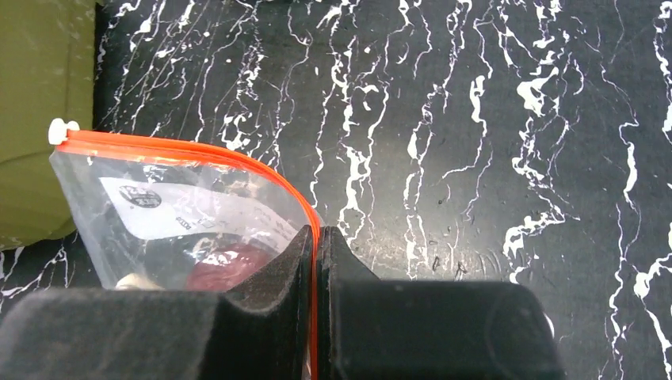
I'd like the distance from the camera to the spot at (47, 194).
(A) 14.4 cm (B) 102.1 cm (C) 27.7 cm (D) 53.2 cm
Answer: (C) 27.7 cm
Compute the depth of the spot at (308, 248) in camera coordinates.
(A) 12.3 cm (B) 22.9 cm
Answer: (A) 12.3 cm
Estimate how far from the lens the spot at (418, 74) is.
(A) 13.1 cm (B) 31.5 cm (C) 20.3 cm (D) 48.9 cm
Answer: (B) 31.5 cm
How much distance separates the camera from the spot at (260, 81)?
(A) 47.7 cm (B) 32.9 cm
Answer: (B) 32.9 cm
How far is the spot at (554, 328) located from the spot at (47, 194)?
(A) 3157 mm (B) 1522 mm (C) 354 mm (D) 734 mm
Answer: (C) 354 mm
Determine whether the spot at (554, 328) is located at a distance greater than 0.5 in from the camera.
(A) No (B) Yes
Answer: (B) Yes
